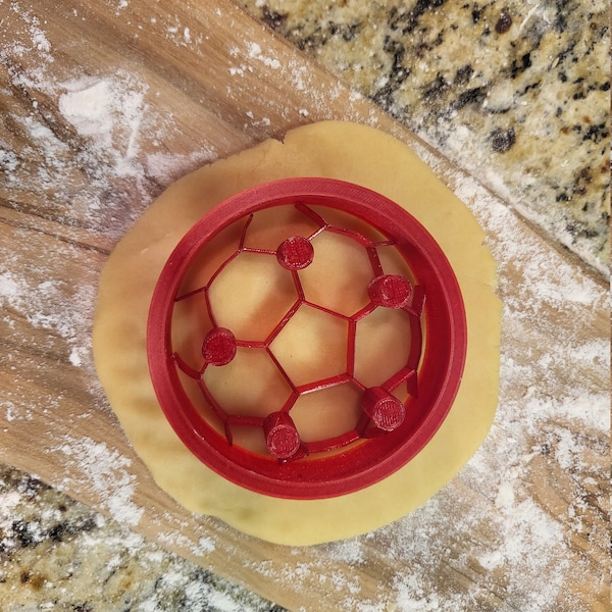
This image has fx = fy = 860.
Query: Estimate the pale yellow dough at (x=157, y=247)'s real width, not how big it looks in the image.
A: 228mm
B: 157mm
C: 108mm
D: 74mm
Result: C
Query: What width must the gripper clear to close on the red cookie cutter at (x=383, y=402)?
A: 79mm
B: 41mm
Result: A
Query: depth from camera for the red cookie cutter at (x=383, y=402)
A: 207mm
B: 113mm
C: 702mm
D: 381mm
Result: A
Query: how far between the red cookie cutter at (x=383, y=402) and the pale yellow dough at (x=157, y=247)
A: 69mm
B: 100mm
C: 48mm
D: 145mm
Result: A
